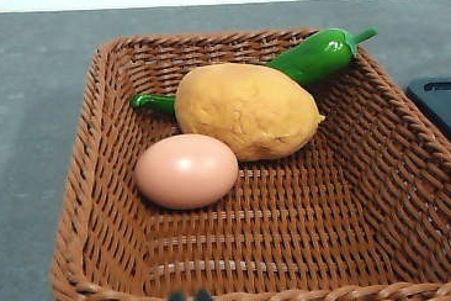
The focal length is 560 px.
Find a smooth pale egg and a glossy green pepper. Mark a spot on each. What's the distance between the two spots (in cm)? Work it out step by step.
Smooth pale egg: at (185, 172), depth: about 31.1 cm
Glossy green pepper: at (327, 49), depth: about 38.9 cm
Gap in the image plane: about 12.9 cm
Depth gap = 38.9 - 31.1 = 7.8 cm
Total distance = sqrt(gap in the image plane^2 + depth gap^2) = sqrt(12.9^2 + 7.8^2) = 15.1 cm
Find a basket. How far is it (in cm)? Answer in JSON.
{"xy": [357, 247], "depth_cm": 30.4}
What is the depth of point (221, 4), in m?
0.73
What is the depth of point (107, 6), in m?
0.71
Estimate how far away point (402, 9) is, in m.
0.70
